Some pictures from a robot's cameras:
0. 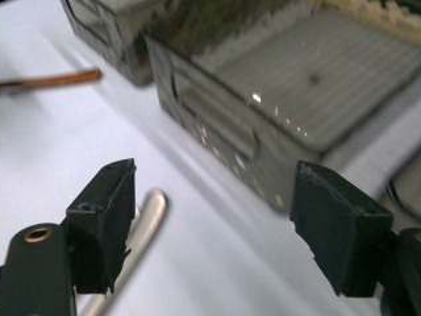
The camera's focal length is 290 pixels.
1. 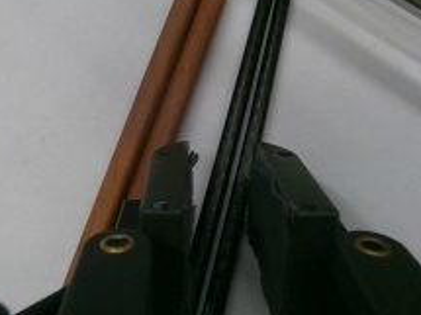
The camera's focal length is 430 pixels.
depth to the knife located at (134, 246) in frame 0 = 181 mm
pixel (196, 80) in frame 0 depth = 181 mm
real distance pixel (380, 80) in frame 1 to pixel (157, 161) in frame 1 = 80 mm
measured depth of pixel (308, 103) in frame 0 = 259 mm
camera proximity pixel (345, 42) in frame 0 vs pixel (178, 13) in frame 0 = pixel (178, 13) in frame 0
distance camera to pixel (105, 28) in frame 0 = 244 mm
